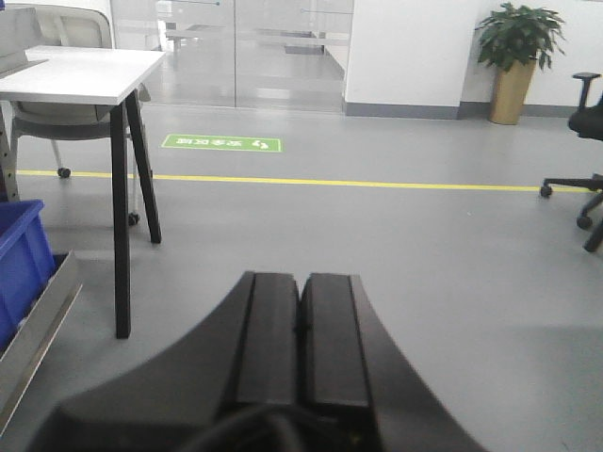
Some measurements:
The distance between the lens and the blue bin @ <19, 265> is 92.3 centimeters.
Of the spot at <216, 380> and the steel ledge @ <38, 330>, the shallower in depth is the spot at <216, 380>.
From the lens, the spot at <276, 435> is about 7.0 centimeters away.
The spot at <270, 161> is at a depth of 288.6 centimeters.
